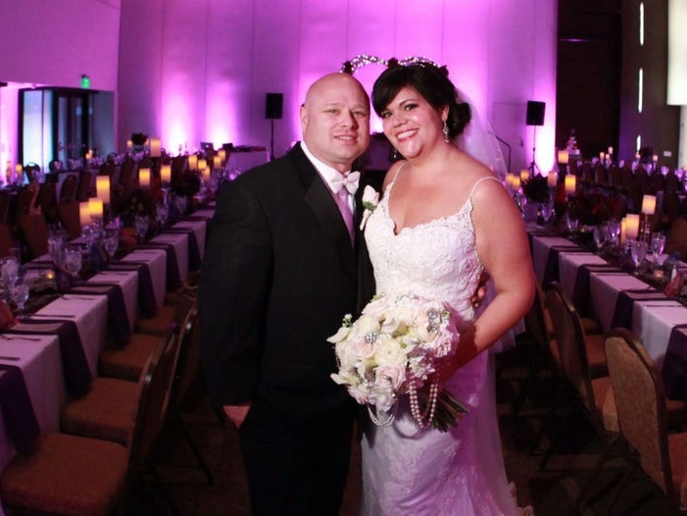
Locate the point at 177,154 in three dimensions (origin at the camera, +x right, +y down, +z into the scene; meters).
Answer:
(-3.23, -2.05, 16.68)

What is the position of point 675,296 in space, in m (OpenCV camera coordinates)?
(1.97, 0.23, 4.76)

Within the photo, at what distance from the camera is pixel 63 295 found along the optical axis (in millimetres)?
4596

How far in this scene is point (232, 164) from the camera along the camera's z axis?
16.4m

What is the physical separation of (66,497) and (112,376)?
146 cm

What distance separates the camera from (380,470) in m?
2.84

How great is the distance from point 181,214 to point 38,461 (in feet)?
16.0

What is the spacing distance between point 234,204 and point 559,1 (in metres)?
16.5

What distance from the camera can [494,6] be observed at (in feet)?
57.1

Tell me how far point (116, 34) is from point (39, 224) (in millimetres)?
11108

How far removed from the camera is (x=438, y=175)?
2.76 metres

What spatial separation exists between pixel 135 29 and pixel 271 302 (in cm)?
1690

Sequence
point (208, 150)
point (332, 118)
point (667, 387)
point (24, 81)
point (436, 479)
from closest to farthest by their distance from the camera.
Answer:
point (332, 118)
point (436, 479)
point (667, 387)
point (24, 81)
point (208, 150)

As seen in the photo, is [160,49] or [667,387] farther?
[160,49]

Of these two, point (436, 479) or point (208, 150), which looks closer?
point (436, 479)

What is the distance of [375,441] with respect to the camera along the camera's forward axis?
2826 mm

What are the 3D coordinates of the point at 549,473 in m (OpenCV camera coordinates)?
(1.09, 1.13, 4.27)

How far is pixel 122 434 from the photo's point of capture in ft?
12.0

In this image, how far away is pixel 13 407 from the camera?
325 centimetres

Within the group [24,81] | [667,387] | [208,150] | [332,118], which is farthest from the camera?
[208,150]

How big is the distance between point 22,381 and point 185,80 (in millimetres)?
15489

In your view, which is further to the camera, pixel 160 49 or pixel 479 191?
pixel 160 49

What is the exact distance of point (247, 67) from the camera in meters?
18.0
